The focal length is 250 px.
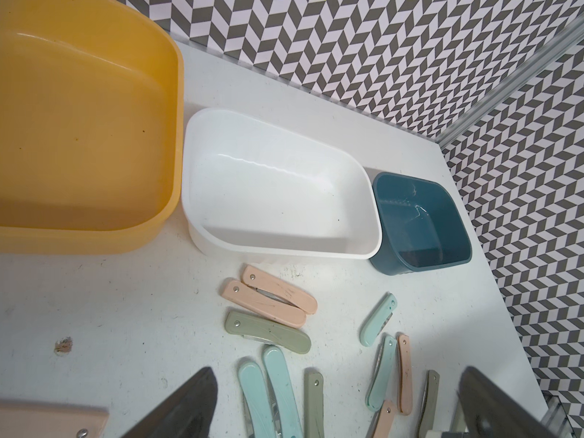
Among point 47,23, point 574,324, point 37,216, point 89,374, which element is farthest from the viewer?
point 574,324

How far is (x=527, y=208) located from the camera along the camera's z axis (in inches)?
22.50

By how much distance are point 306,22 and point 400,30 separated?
0.19m

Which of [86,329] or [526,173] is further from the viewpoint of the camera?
[526,173]

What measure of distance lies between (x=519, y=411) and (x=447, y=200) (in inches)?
20.58

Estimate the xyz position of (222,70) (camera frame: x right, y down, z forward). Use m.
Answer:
(-0.105, -0.217, 0.423)

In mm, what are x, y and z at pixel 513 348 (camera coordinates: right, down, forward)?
(517, 283, 489)

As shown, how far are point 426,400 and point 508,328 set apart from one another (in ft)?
1.24

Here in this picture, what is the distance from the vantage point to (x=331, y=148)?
384 mm

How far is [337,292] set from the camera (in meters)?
0.35

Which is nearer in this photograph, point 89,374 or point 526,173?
point 89,374

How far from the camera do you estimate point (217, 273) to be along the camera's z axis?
287mm

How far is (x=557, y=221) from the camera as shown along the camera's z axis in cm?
51.3

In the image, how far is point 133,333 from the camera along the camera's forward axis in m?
0.23

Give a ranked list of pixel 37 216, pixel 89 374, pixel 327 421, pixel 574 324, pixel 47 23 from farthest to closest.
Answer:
pixel 574 324 → pixel 47 23 → pixel 327 421 → pixel 37 216 → pixel 89 374

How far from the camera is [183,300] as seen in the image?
0.26 meters

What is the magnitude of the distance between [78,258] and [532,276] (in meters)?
0.88

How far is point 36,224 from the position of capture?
24.1 centimetres

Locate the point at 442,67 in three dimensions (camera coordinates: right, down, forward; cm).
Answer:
(35.7, -33.4, 55.4)

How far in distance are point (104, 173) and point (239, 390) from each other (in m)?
0.25

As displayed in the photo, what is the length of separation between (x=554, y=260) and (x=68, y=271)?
886 mm

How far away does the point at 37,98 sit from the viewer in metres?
0.28

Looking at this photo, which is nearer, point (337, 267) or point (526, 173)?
point (337, 267)
